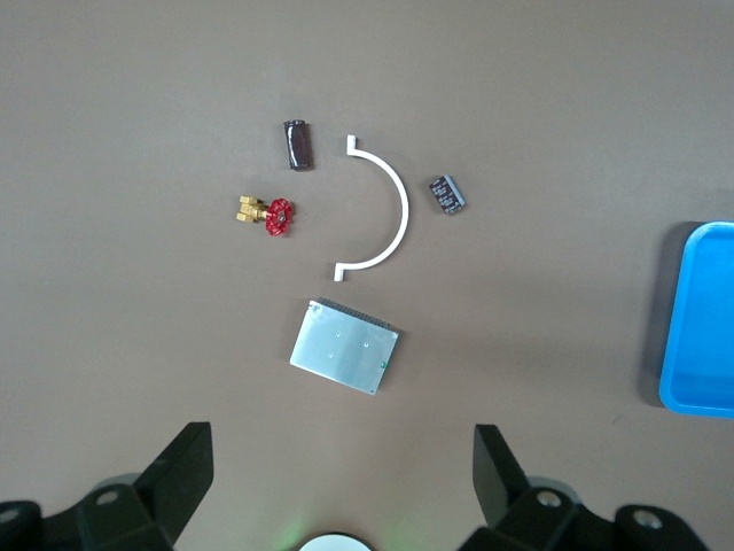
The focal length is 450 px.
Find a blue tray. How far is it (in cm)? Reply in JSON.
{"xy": [696, 381], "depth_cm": 62.4}
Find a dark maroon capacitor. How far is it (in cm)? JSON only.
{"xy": [296, 129], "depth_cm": 59.3}
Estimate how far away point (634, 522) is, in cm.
9.4
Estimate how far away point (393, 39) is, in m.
0.58
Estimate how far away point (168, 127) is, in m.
0.62
